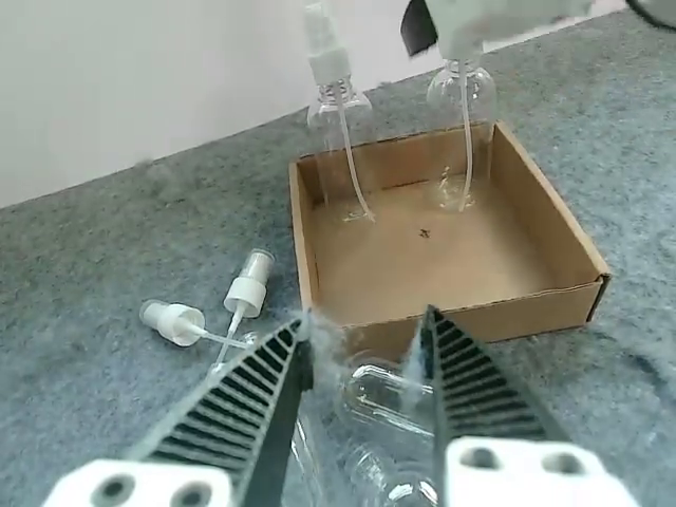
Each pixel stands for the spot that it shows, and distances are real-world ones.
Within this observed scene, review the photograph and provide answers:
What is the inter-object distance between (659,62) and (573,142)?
211 mm

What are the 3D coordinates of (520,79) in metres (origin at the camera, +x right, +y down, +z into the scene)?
(0.229, -0.213, 0.598)

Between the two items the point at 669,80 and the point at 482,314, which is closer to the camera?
the point at 482,314

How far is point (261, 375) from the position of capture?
0.111 metres

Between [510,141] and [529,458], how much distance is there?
374 mm

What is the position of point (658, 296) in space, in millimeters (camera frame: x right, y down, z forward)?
(232, 33, 345)

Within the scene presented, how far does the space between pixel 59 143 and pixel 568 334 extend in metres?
0.563

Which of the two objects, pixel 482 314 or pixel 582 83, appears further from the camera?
pixel 582 83

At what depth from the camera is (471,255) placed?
1.317 feet

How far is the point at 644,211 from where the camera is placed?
0.406 metres

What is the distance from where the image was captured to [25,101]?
0.515 m

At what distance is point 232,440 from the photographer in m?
0.089

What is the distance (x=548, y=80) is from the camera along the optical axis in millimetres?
585

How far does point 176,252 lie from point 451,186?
0.279 m

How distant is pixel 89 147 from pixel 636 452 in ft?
1.972

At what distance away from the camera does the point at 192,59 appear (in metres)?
0.541

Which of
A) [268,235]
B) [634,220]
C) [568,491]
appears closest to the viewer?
[568,491]

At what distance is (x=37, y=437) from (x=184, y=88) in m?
0.391

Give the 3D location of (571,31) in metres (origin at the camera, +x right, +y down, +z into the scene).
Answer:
(0.331, -0.308, 0.672)

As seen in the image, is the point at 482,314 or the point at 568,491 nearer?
the point at 568,491

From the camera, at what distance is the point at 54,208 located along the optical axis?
56.7 cm

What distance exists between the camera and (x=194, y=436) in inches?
3.50

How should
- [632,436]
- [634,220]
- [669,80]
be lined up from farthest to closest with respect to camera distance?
[669,80] > [634,220] > [632,436]
